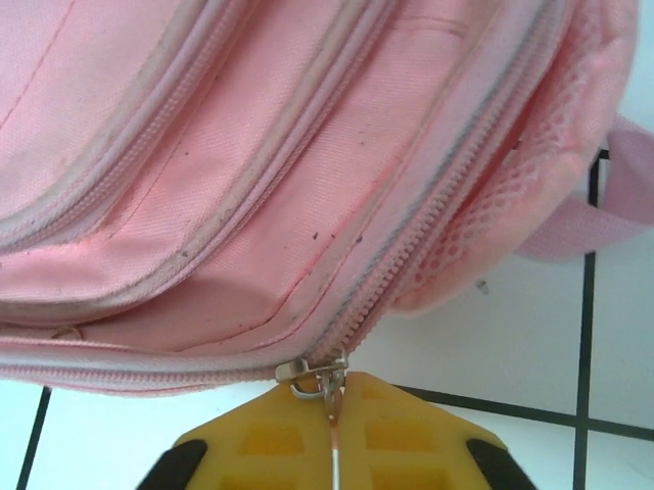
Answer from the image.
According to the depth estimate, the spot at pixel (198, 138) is 9.5 centimeters from the camera.
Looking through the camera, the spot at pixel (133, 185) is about 9.9 centimeters away.
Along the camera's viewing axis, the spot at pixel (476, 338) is 14.7 centimeters out.
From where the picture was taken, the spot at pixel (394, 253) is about 8.6 centimeters away.
